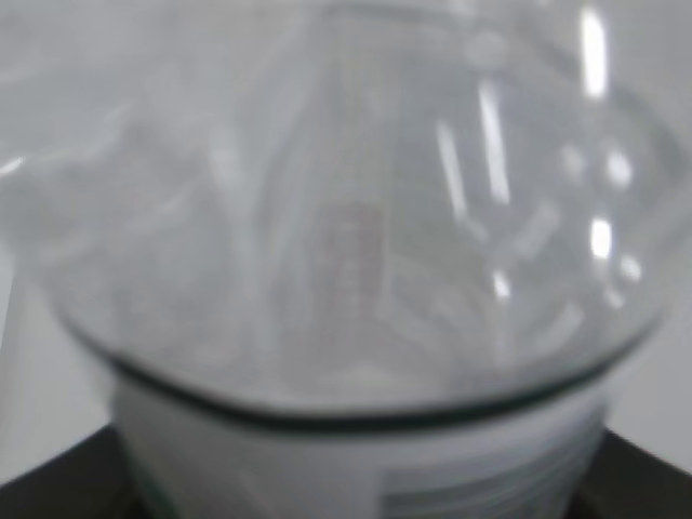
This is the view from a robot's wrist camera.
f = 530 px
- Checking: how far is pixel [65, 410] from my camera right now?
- I'd estimate 39.5 cm.
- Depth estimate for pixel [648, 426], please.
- 34.0 cm, roughly.
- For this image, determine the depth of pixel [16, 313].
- Depth: 41.5 cm.
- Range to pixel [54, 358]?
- Depth: 40.8 cm.
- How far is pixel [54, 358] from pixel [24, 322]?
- The distance is about 3.8 cm.
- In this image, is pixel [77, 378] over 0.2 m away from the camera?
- yes
